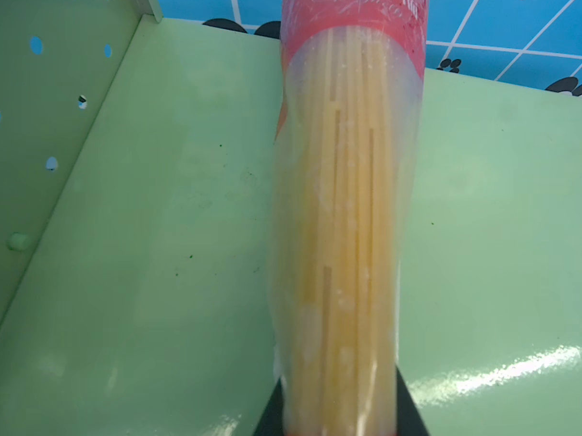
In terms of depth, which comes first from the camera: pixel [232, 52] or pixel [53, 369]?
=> Pixel [53, 369]
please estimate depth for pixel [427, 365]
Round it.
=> 13 centimeters
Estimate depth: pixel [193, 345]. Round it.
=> 13 centimeters
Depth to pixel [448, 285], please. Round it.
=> 14 centimeters
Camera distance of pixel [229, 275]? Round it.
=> 14 centimeters
